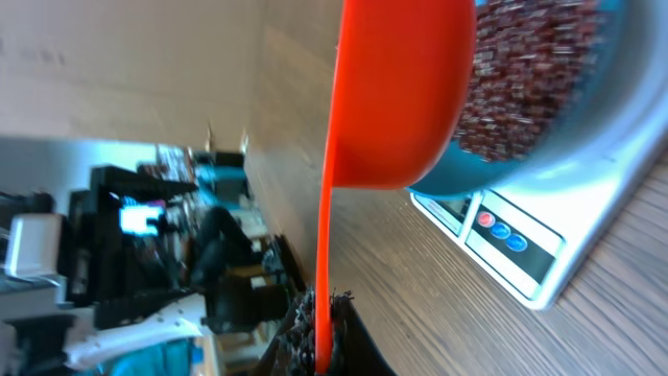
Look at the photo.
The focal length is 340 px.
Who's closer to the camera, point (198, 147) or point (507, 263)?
Point (507, 263) is the nearer one.
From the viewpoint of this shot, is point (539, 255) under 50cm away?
Yes.
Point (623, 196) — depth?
Roughly 18.7cm.
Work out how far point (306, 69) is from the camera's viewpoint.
Depth: 63.8cm.
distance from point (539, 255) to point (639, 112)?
About 10.0cm, straight-line.
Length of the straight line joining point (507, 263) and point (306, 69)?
That's roughly 51.3cm.
